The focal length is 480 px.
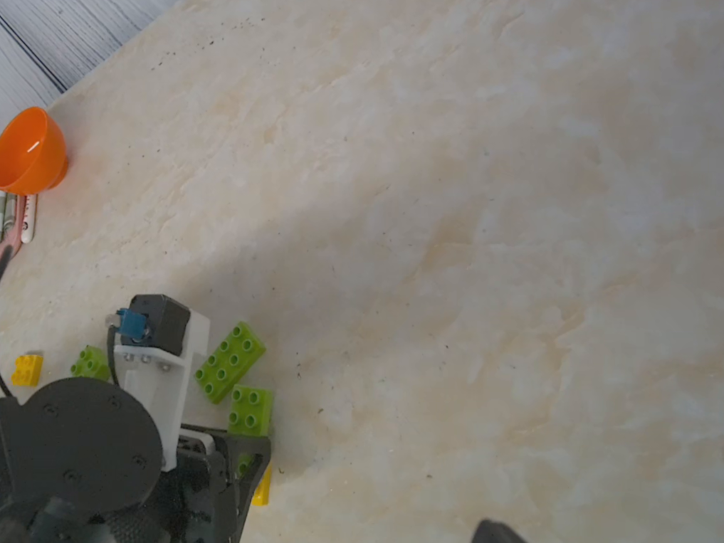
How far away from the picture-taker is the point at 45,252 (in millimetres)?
504

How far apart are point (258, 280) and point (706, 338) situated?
289 millimetres

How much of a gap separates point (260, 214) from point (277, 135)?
0.075 metres

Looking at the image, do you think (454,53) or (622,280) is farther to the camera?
(454,53)

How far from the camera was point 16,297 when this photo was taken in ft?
1.635

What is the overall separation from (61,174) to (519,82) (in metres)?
0.509

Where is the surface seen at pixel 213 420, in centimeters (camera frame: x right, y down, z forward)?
(-12.4, 11.6, 38.0)

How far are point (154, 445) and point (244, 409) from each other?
0.198 metres

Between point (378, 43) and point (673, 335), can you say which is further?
point (378, 43)

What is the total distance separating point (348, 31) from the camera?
454 mm

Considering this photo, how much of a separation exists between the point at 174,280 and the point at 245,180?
113 mm

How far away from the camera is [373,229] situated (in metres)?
0.389

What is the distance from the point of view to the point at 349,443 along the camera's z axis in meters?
0.347

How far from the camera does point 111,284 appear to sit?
18.02 inches

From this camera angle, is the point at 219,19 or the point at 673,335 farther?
the point at 219,19

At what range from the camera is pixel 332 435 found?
35.2 cm

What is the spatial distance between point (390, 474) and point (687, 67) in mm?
309

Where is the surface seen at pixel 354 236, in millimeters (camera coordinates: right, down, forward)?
(-10, -25, 392)

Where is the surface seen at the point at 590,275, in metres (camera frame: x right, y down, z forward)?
(0.135, 0.002, 0.338)

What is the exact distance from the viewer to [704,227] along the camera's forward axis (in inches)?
12.98

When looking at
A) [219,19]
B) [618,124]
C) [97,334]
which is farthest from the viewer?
[219,19]

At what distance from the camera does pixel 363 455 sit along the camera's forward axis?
342 mm

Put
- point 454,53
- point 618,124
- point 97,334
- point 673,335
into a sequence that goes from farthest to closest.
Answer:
1. point 97,334
2. point 454,53
3. point 618,124
4. point 673,335
